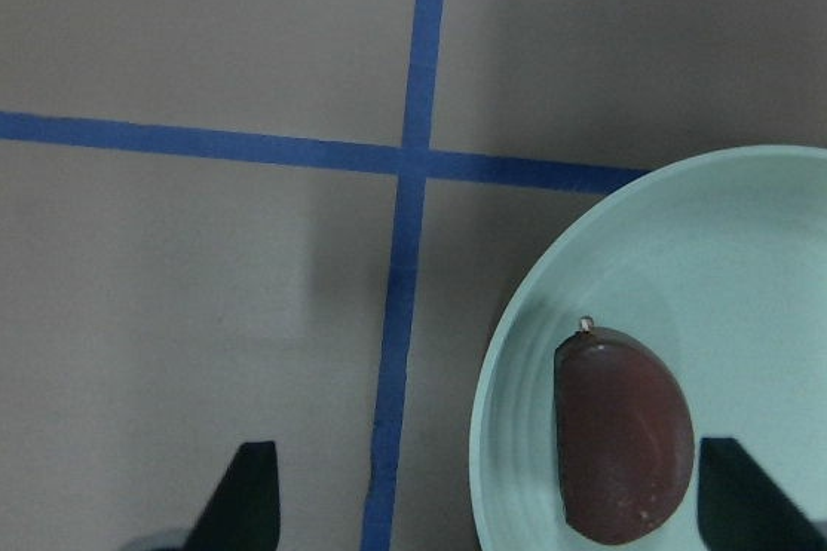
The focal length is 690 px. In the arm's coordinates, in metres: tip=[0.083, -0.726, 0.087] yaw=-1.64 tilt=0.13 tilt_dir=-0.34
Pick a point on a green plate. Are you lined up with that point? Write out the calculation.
Green plate: pixel (747, 259)
Going straight down, the gripper lands at: (458, 377)
Error right in the image ≈ 0.102 m
Error up in the image ≈ 0.040 m
Image right, in the arm's axes = (cos(yaw), sin(yaw)) = (cos(-1.64), sin(-1.64)) = (-0.069, -0.998)
Image up, in the arm's axes = (-sin(yaw), cos(yaw)) = (0.998, -0.069)
Move = error right * image right + error up * image up = 0.102 * (-0.069, -0.998) + 0.040 * (0.998, -0.069) = (0.033, -0.105) m
Target = tip + move = (0.083, -0.726) + (0.033, -0.105) = (0.116, -0.831) m
Distance to move = sqrt(0.033^2 + (-0.105)^2) = 0.110 m
Lined up (within 0.02 m)? 0.110 >= 0.02, so no
